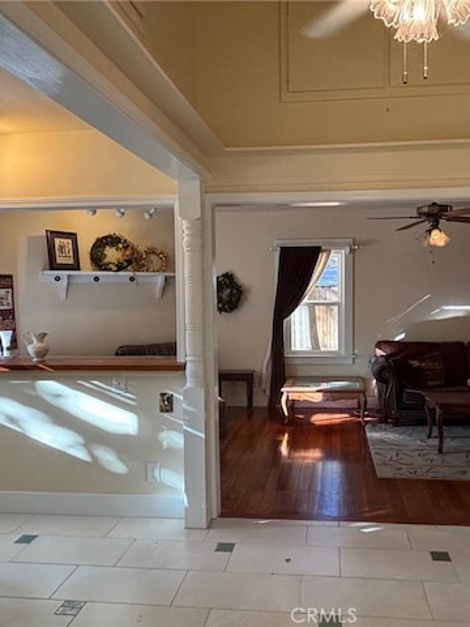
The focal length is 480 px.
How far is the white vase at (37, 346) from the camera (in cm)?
332.0
